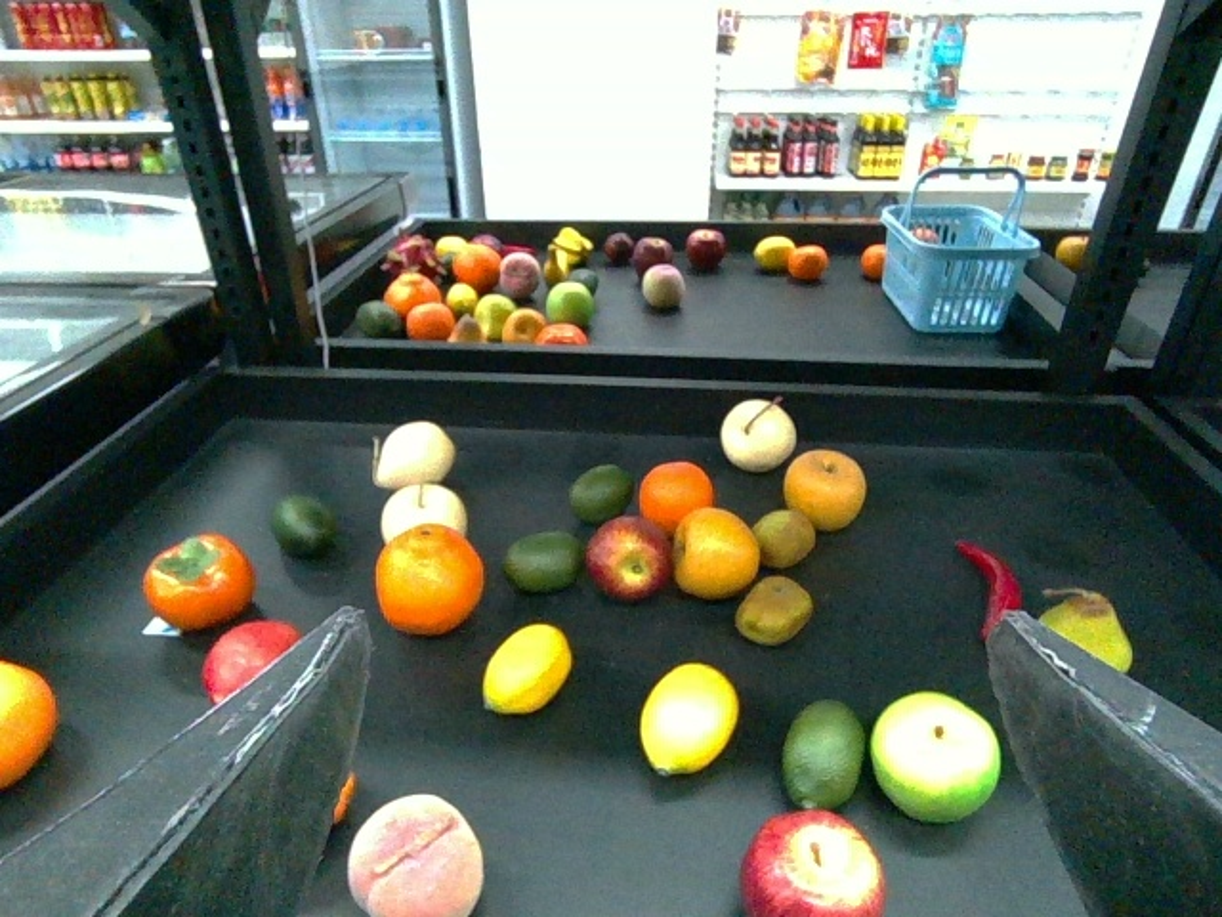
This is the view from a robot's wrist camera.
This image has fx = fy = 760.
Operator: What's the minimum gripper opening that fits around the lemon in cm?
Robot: 8.5
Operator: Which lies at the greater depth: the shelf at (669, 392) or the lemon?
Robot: shelf
